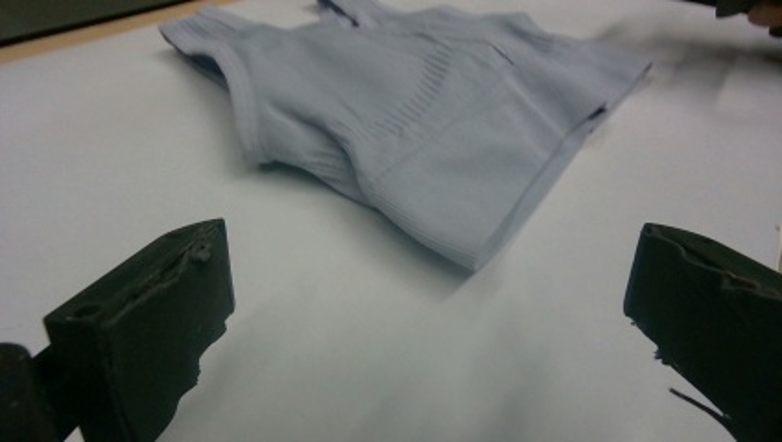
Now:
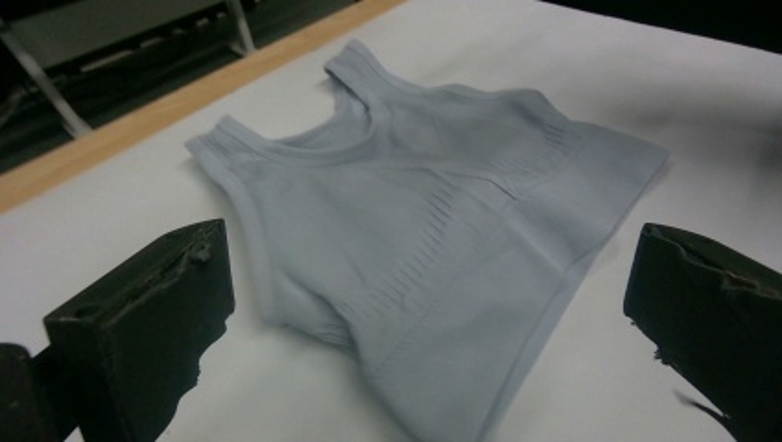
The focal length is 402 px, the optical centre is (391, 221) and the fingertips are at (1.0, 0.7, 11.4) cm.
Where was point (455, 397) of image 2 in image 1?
[460, 211]
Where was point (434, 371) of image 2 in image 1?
[437, 187]
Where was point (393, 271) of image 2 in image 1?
[390, 110]
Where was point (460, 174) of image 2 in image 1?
[458, 38]
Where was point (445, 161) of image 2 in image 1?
[442, 31]
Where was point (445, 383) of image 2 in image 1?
[450, 199]
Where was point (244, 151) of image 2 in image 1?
[226, 31]
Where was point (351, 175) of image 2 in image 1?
[344, 36]
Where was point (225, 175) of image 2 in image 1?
[205, 43]
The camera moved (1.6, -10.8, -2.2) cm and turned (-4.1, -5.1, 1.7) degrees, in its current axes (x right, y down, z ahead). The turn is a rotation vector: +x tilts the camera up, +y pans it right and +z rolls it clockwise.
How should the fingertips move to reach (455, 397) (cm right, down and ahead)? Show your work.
Same point in image 1: (460, 211)
Lens distortion: small
With the camera's turn undone = (460, 211) rotated by (4.1, 5.1, -1.7) degrees = (497, 179)
Disparity in y = 179 - 397 = -218 px
Pixels from centre = 179 - 221 = -42 px
Depth = (focal length * move down - pixels from centre * move ahead) / disparity = (402 * (-10.8) - (-42) * (-2.2)) / (-218) = (-4341.6 - 92.4) / (-218) = -4434 / (-218) = 20.3 cm
Right of the camera = (x - centre x) * depth / focal length = (455 - 391) * 20.3 / 402 = 3.2 cm
Down from the camera = (y - centre y) * depth / focal length = (397 - 221) * 20.3 / 402 = 8.9 cm
From the fingertips = (right, down, depth) - fingertips = (3.2, 8.9, 20.3) - (1.0, 0.7, 11.4) = (2.2, 8.2, 8.9) cm
Between the fingers? no
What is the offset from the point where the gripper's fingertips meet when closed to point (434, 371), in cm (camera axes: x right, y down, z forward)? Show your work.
Same point in image 1: (437, 187)
Lens distortion: small
With the camera's turn undone = (437, 187) rotated by (4.1, 5.1, -1.7) degrees = (473, 155)
Disparity in y = 155 - 371 = -216 px
Pixels from centre = 155 - 221 = -66 px
Depth = (focal length * move down - pixels from centre * move ahead) / disparity = (402 * (-10.8) - (-66) * (-2.2)) / (-216) = (-4341.6 - 145.2) / (-216) = -4486.8 / (-216) = 20.8 cm
Right of the camera = (x - centre x) * depth / focal length = (434 - 391) * 20.8 / 402 = 2.2 cm
Down from the camera = (y - centre y) * depth / focal length = (371 - 221) * 20.8 / 402 = 7.8 cm
From the fingertips = (right, down, depth) - fingertips = (2.2, 7.8, 20.8) - (1.0, 0.7, 11.4) = (1.2, 7.1, 9.4) cm
Between the fingers? no
